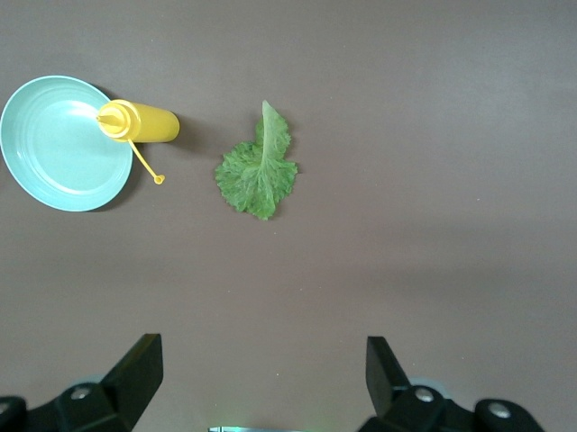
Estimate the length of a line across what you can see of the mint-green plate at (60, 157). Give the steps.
Real size ~ 19.9 cm
Opposite edges: (35, 79), (91, 208)
Size in the image = sqrt((91 - 35)**2 + (208 - 79)**2) = 141 px
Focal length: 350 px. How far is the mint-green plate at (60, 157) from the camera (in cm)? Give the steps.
Depth = focal length * real size / size in the image = 350 * 19.9 / 141 = 49.4 cm
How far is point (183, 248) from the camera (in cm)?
57.4
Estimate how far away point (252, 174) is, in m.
0.525
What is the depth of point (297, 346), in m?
0.609
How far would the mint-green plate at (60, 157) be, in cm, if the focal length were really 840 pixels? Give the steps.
Depth = focal length * real size / size in the image = 840 * 19.9 / 141 = 118.6 cm
